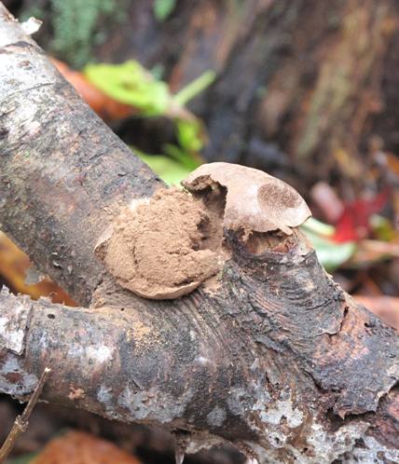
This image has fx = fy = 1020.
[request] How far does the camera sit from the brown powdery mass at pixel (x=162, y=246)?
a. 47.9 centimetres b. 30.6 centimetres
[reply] b
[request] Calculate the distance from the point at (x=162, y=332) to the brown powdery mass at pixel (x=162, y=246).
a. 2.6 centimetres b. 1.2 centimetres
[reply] a
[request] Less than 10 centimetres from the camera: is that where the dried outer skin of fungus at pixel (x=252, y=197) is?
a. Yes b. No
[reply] b
